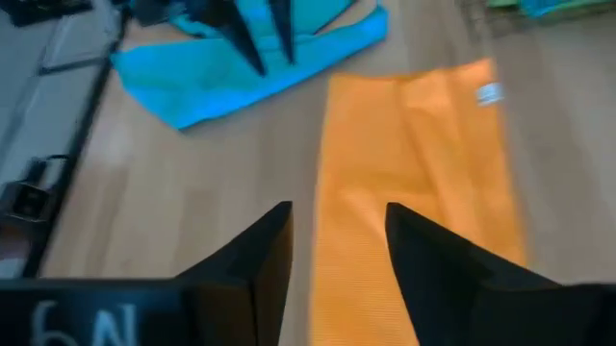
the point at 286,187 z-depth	0.351 m
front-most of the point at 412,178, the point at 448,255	the point at 448,255
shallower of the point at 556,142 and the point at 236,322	the point at 236,322
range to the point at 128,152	0.434 m
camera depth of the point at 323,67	0.404 m
